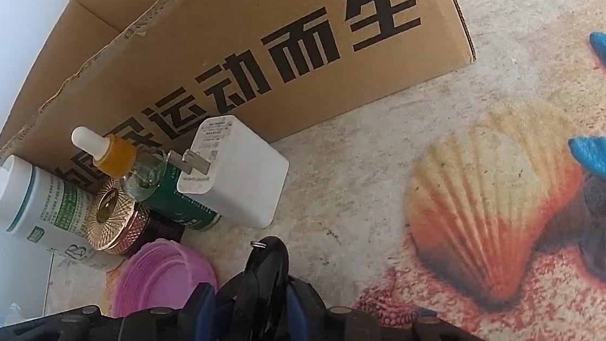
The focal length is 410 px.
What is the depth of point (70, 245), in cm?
26.8
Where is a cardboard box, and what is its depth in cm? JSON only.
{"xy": [310, 1], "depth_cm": 15.0}
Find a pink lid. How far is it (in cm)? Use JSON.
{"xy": [166, 271], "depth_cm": 25.0}
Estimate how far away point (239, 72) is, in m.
0.189
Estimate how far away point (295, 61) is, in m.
0.182
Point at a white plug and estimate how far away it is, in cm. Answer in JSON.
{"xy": [241, 186], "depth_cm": 20.2}
